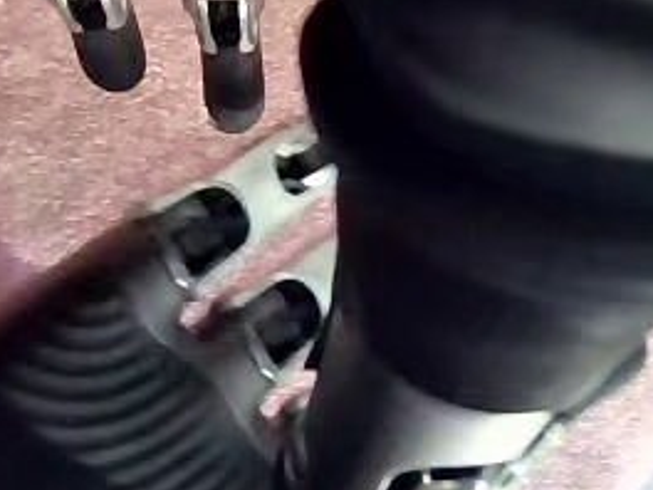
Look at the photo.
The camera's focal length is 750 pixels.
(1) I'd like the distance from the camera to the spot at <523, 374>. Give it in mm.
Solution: Depth: 80 mm.
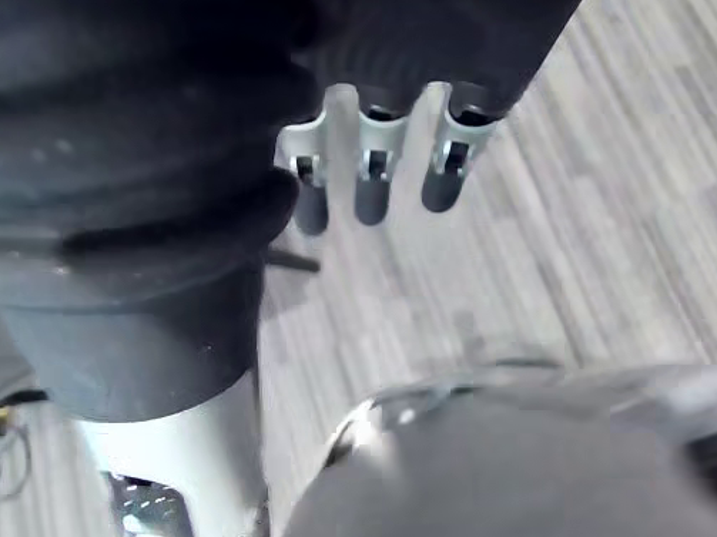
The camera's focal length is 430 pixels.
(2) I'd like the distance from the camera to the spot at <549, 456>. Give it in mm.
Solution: Depth: 154 mm.
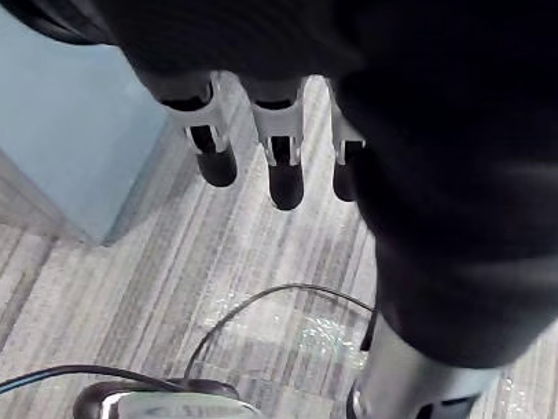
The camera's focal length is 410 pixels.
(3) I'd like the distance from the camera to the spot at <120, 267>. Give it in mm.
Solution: Depth: 632 mm.
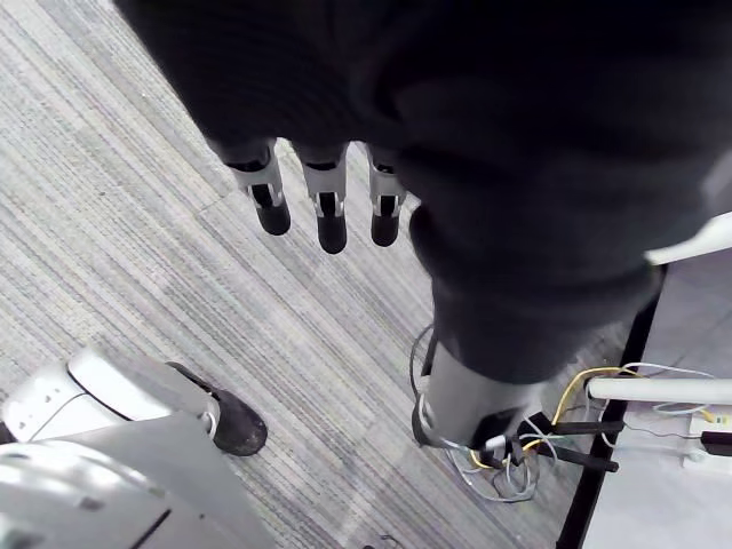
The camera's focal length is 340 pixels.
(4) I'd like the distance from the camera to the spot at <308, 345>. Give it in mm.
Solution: Depth: 609 mm.
